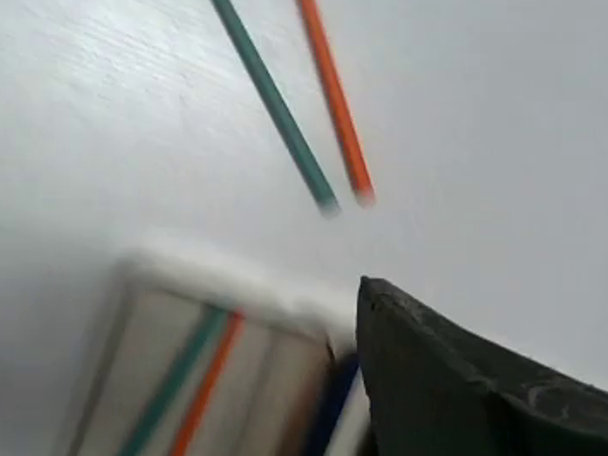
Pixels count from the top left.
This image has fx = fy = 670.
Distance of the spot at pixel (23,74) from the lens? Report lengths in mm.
255
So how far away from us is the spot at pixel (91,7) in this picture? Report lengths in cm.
26.1
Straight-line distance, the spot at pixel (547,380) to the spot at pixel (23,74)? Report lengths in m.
0.231
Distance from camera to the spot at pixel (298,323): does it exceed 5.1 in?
yes
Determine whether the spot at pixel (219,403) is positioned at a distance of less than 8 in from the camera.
no
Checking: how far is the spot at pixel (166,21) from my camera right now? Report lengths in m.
0.271
